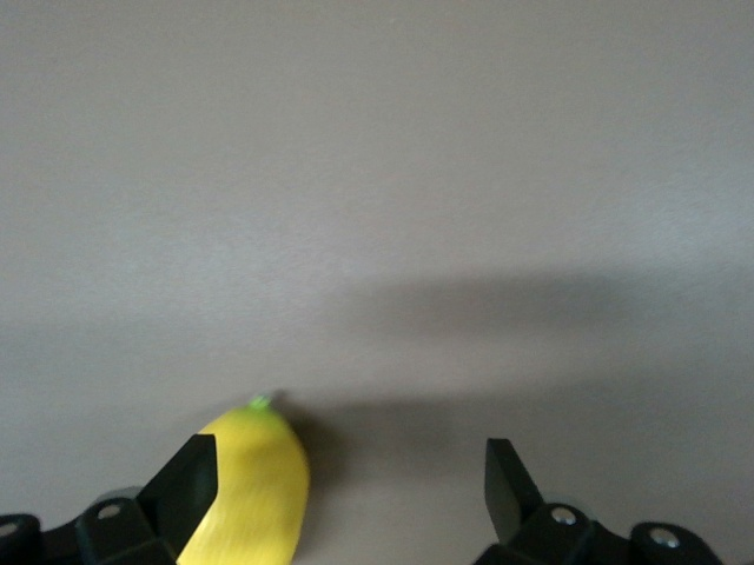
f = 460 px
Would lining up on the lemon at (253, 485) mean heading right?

no

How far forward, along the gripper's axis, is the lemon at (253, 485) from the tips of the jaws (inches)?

About 0.7 in.

